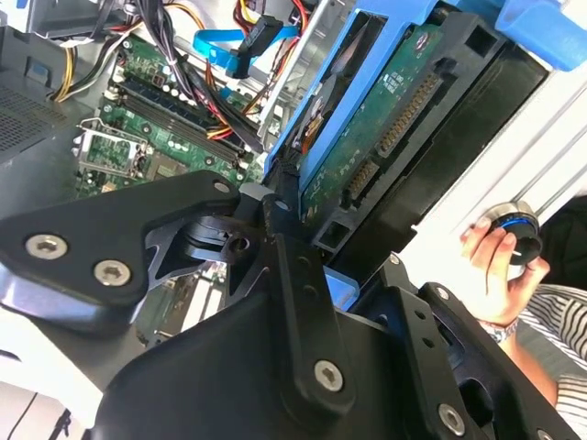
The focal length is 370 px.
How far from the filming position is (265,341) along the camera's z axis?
0.071m

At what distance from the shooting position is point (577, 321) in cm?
67.4

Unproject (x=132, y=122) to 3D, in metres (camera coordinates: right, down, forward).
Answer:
(-0.173, -0.104, 0.393)

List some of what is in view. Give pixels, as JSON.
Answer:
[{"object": "circuit board", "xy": [384, 119]}]

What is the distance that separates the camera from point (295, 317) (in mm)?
71

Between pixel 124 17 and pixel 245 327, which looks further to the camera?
pixel 124 17

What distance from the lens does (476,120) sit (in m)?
0.093

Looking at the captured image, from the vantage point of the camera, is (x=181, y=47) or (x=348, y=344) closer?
(x=348, y=344)

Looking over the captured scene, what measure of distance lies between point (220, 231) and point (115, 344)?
1.83 inches

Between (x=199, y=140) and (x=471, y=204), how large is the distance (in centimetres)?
33.9

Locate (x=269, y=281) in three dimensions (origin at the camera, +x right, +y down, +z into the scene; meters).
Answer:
(-0.005, 0.015, 0.088)

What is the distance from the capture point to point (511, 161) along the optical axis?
42.4cm

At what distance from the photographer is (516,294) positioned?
18.13 inches

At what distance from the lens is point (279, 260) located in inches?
3.40

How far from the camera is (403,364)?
3.07 inches

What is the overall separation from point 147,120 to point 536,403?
39.8 centimetres

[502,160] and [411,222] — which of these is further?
[502,160]

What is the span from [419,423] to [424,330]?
2.6cm
